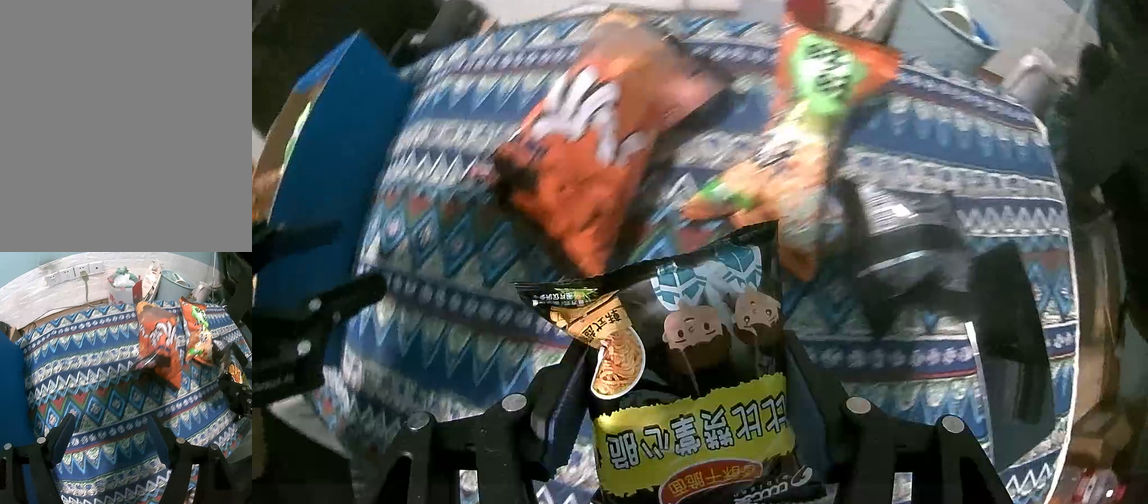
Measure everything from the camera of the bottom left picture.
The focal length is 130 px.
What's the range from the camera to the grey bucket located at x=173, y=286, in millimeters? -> 575
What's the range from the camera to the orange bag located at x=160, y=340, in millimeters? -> 165
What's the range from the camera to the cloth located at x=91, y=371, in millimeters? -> 206
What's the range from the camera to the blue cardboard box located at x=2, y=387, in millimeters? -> 114
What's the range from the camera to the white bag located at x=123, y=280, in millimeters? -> 531
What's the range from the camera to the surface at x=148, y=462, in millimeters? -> 167
